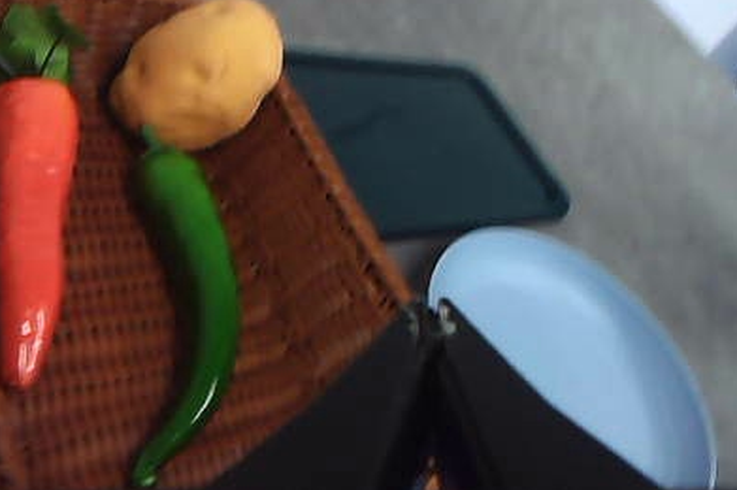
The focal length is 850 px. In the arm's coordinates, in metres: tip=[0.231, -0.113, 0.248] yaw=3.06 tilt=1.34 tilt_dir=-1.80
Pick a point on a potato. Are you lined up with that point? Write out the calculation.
Potato: pixel (200, 70)
Going straight down, the gripper lands: below the picture
Gap right in the picture ≈ -0.039 m
Gap up in the picture ≈ 0.278 m
Picture right, in the arm's axes = (cos(yaw), sin(yaw)) = (cos(3.06), sin(3.06)) = (-0.997, 0.082)
Picture up, in the arm's axes = (-sin(yaw), cos(yaw)) = (-0.082, -0.997)
Move = gap right * picture right + gap up * picture up = -0.039 * (-0.997, 0.082) + 0.278 * (-0.082, -0.997) = (0.016, -0.280) m
New position = tip + move = (0.231, -0.113) + (0.016, -0.280) = (0.247, -0.393) m
Length of the move = sqrt(0.016^2 + (-0.280)^2) = 0.280 m
Lined up (within 0.02 m)? 0.280 >= 0.02, so no
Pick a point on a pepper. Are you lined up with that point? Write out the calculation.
Pepper: pixel (193, 296)
Going straight down, the gripper lands: below the picture
Gap right in the picture ≈ -0.004 m
Gap up in the picture ≈ 0.181 m
Picture right, in the arm's axes = (cos(yaw), sin(yaw)) = (cos(3.06), sin(3.06)) = (-0.997, 0.082)
Picture up, in the arm's axes = (-sin(yaw), cos(yaw)) = (-0.082, -0.997)
Move = gap right * picture right + gap up * picture up = -0.004 * (-0.997, 0.082) + 0.181 * (-0.082, -0.997) = (-0.011, -0.181) m
New position = tip + move = (0.231, -0.113) + (-0.011, -0.181) = (0.220, -0.294) m
Length of the move = sqrt((-0.011)^2 + (-0.181)^2) = 0.181 m
Lined up (within 0.02 m)? 0.181 >= 0.02, so no
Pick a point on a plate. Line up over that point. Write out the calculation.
Plate: pixel (587, 353)
Going straight down, the gripper lands: below the picture
Gap right in the picture ≈ 0.249 m
Gap up in the picture ≈ 0.283 m
Picture right, in the arm's axes = (cos(yaw), sin(yaw)) = (cos(3.06), sin(3.06)) = (-0.997, 0.082)
Picture up, in the arm's axes = (-sin(yaw), cos(yaw)) = (-0.082, -0.997)
Move = gap right * picture right + gap up * picture up = 0.249 * (-0.997, 0.082) + 0.283 * (-0.082, -0.997) = (-0.271, -0.262) m
New position = tip + move = (0.231, -0.113) + (-0.271, -0.262) = (-0.040, -0.375) m
Length of the move = sqrt((-0.271)^2 + (-0.262)^2) = 0.377 m
Lined up already (within 0.02 m)? 0.377 >= 0.02, so no
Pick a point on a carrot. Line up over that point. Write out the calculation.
Carrot: pixel (27, 221)
Going straight down, the gripper lands: below the picture
Gap right in the picture ≈ -0.076 m
Gap up in the picture ≈ 0.179 m
Picture right, in the arm's axes = (cos(yaw), sin(yaw)) = (cos(3.06), sin(3.06)) = (-0.997, 0.082)
Picture up, in the arm's axes = (-sin(yaw), cos(yaw)) = (-0.082, -0.997)
Move = gap right * picture right + gap up * picture up = -0.076 * (-0.997, 0.082) + 0.179 * (-0.082, -0.997) = (0.061, -0.185) m
New position = tip + move = (0.231, -0.113) + (0.061, -0.185) = (0.292, -0.298) m
Length of the move = sqrt(0.061^2 + (-0.185)^2) = 0.195 m
Lined up already (within 0.02 m)? 0.195 >= 0.02, so no
